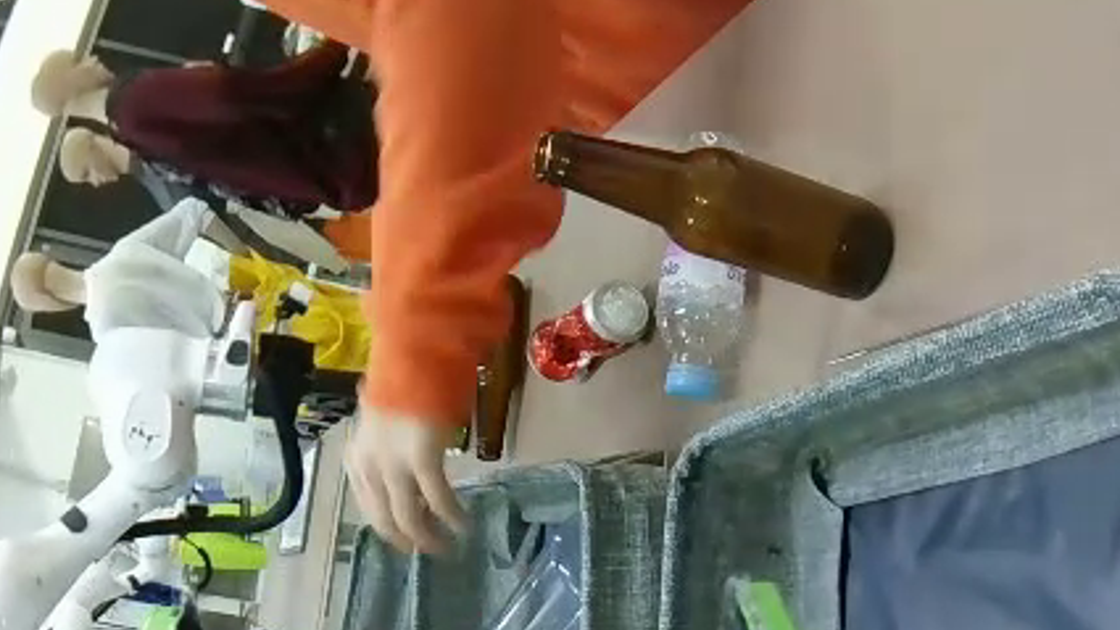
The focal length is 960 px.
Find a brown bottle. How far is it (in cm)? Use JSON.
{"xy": [731, 209], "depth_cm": 42.9}
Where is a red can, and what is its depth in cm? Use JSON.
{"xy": [607, 322], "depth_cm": 69.1}
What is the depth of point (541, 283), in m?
0.933
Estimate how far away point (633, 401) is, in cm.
70.3
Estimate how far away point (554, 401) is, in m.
0.848
